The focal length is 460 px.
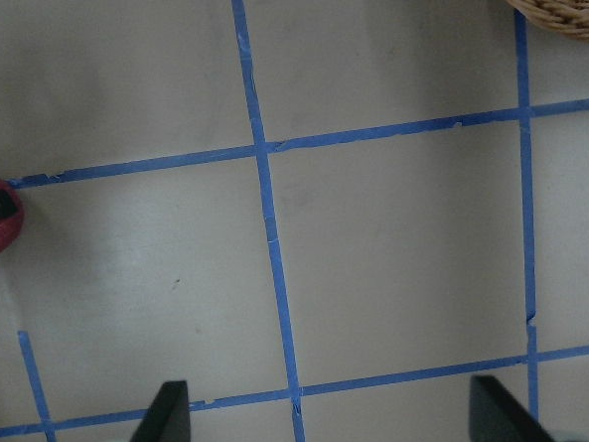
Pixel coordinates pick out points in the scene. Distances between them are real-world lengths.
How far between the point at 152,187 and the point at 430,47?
27.0cm

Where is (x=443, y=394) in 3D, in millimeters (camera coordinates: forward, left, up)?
(461, -149, -174)

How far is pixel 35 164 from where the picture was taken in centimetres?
40.1

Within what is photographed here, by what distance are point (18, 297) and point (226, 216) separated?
0.684ft

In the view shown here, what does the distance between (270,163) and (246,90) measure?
65 millimetres

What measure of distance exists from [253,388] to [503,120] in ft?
1.120

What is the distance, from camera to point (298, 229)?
16.63 inches

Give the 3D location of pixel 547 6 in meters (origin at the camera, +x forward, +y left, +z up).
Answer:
(0.321, -0.176, 0.149)

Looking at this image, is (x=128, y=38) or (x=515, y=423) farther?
(x=128, y=38)

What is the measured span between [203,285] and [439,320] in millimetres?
228

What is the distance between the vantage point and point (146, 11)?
38.1 cm

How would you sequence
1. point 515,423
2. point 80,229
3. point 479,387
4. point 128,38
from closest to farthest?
1. point 515,423
2. point 479,387
3. point 128,38
4. point 80,229

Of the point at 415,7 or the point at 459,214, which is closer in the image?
the point at 415,7

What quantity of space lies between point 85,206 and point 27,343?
0.147m

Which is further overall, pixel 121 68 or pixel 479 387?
pixel 121 68

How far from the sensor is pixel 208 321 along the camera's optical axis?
1.431 feet

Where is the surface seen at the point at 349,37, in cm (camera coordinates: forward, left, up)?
(39.2, -4.6, 15.6)

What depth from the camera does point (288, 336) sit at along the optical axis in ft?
1.452

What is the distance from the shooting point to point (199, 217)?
1.366 ft

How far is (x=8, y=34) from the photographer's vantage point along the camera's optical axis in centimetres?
38.0

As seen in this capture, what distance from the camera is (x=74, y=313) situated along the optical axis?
429mm

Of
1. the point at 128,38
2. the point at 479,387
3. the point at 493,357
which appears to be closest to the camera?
the point at 479,387

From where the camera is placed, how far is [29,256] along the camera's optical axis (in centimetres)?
41.7
